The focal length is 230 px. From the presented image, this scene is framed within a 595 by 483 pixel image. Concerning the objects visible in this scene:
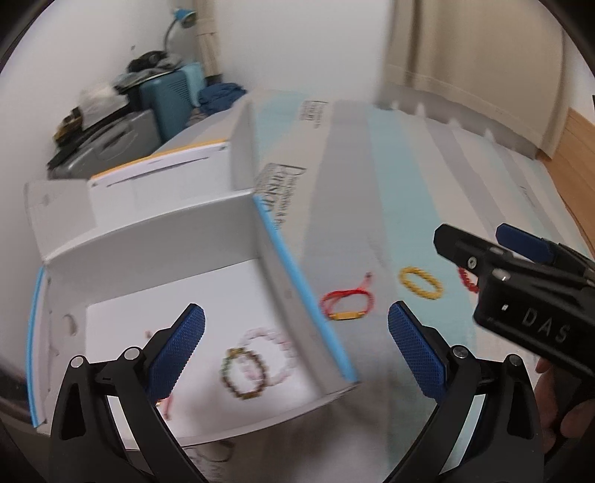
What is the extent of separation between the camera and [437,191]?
0.53 m

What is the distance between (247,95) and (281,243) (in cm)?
107.9

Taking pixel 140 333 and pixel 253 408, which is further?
pixel 140 333

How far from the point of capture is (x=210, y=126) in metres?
0.78

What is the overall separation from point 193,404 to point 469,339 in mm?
395

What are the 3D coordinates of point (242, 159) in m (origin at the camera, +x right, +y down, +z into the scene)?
(-0.086, -0.135, 0.341)

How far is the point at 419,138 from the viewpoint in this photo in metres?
0.77

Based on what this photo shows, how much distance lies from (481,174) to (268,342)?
3.050ft

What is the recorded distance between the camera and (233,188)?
479 millimetres

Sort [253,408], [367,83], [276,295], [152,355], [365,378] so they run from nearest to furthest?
[152,355] → [253,408] → [365,378] → [276,295] → [367,83]

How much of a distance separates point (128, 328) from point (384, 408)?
1.191 feet

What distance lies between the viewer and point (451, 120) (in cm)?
91.4

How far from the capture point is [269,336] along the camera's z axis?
0.891ft

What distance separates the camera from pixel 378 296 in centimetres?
31.3

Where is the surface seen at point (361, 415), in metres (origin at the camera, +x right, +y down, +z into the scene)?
(0.076, 0.200, 0.204)

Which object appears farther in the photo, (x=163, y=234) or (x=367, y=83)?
(x=367, y=83)

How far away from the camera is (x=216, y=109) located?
0.90m

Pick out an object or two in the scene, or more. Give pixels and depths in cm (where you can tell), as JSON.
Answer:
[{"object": "curtain", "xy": [465, 55]}, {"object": "yellow bead bracelet", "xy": [420, 284]}, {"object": "pink bead bracelet", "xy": [271, 351]}, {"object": "brown bead bracelet", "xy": [243, 375]}, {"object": "red cord bracelet", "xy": [346, 306]}, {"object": "white open box", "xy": [156, 230], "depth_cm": 24.4}]
